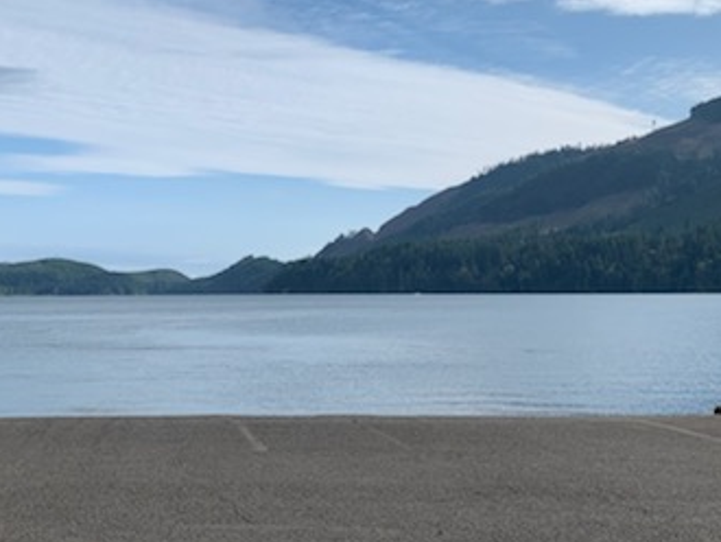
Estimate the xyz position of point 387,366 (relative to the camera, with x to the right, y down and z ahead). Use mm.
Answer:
(1121, 4287, 60308)

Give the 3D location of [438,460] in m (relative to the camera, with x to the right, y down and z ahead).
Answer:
(0.83, 2.10, 14.97)

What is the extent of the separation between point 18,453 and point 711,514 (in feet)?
25.1

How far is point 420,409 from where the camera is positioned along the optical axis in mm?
37652

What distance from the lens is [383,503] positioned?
1178cm

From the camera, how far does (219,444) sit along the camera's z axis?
1612cm

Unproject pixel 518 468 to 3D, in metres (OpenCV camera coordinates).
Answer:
(1.62, 2.07, 14.25)

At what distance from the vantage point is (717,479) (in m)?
13.7

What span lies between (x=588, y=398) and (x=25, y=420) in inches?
1061

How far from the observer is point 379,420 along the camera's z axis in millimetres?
19540

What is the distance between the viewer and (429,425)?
18962mm

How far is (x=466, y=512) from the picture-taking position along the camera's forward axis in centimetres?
1139

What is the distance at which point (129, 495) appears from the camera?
11960 millimetres

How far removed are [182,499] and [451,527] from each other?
2.55 m

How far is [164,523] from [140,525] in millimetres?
209

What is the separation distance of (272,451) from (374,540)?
5.76m

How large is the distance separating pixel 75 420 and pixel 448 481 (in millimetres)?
7965

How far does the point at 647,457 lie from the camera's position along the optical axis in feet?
50.6
